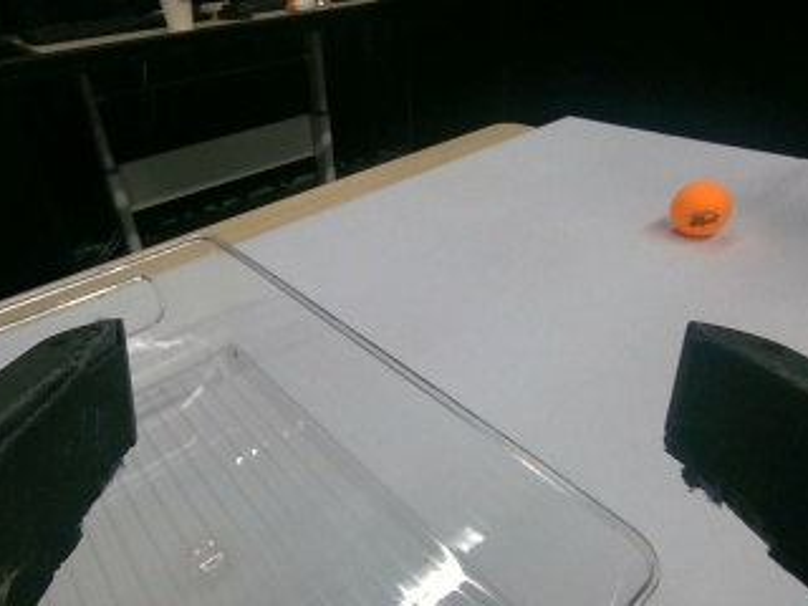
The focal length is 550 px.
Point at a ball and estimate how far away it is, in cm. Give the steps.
Position in the image: (700, 210)
Edge pixels: (700, 183), (700, 238)
Size in pixels = 238 - 183 = 55 px
Real size ≈ 4.1 cm
Depth = focal length · real size / size in pixels = 550 · 4.1 / 55 = 41.0 cm
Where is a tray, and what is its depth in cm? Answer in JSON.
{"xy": [321, 503], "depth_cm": 23.8}
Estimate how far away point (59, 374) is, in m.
0.07
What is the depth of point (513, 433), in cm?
26.5
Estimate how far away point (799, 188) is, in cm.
47.2
